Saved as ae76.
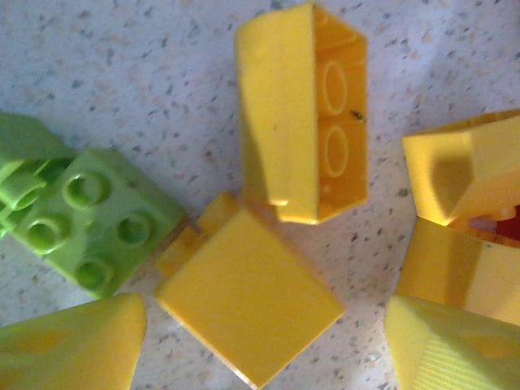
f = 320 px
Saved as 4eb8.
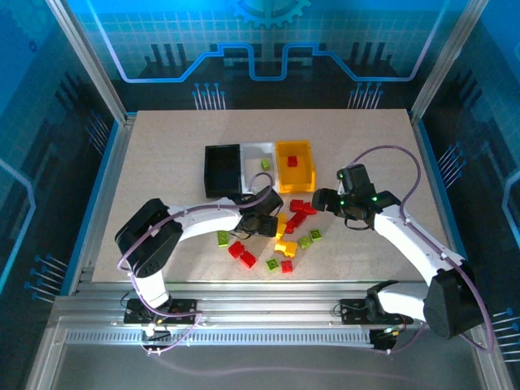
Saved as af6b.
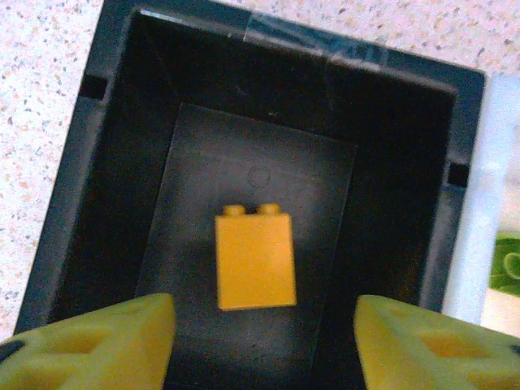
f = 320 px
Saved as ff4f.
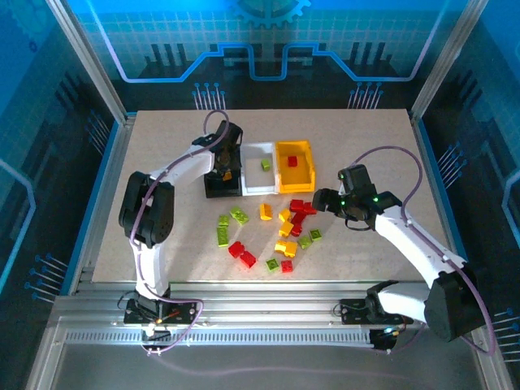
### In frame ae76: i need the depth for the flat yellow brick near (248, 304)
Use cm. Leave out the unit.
7.8

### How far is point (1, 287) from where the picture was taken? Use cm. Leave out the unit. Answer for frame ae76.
10.5

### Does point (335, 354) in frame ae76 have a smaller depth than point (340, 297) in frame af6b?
Yes.

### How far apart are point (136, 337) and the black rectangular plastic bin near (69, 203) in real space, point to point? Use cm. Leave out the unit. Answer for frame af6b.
4.3

